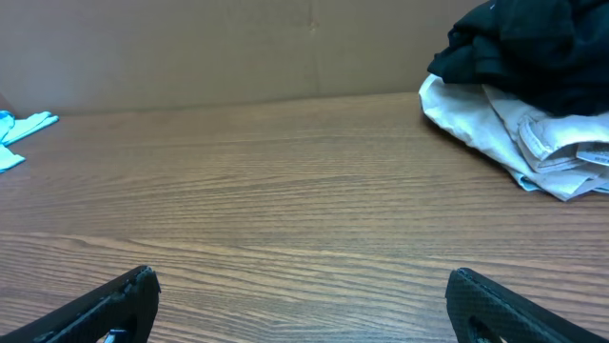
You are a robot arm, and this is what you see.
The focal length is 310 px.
Question: what is distance of the surface at (194, 163) to the camera
(Unit: inches)
Answer: 19 in

Question: Check whether the distance from the camera to the surface at (445, 93) exceeds 6.9 in.
Answer: yes

Question: What's the distance to the surface at (378, 272) from the camera position, in inches?
Answer: 10 in

Question: nearer the camera? the surface at (68, 323) or the surface at (199, 43)
Answer: the surface at (68, 323)

